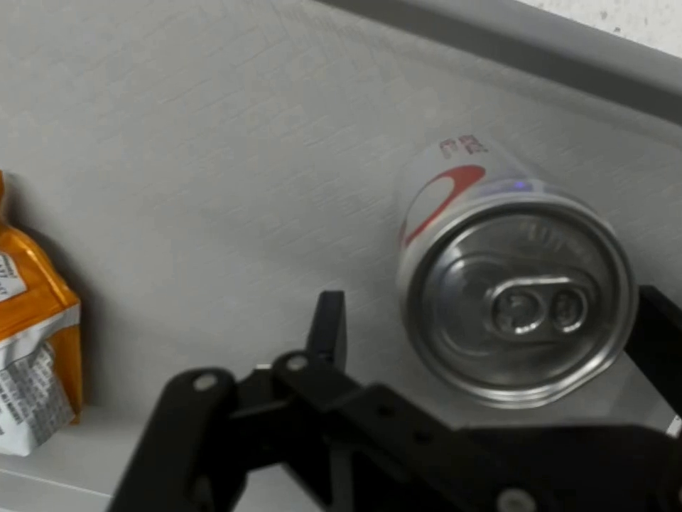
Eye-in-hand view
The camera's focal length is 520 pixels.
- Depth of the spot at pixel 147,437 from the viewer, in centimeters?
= 9.3
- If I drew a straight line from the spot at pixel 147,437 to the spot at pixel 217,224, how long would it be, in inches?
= 5.7
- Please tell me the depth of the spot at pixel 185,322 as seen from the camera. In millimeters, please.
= 249
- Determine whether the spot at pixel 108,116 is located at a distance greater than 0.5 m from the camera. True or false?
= false
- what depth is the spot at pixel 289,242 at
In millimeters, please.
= 230
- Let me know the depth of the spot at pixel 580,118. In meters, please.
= 0.200
